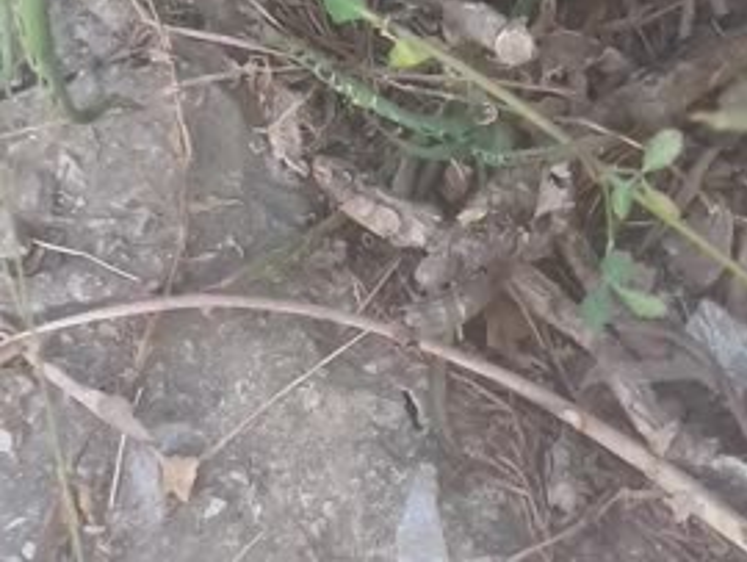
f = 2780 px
What would you say the width of the green weed sprout at (618, 258) is in m? Digits only.
=> 0.032
What is the real-world size of the green weed sprout at (618, 258) at its longest in m? Digits only.
=> 0.069
how long is the dead leaf at (98, 402)
Use m. Digits only.
=> 0.044
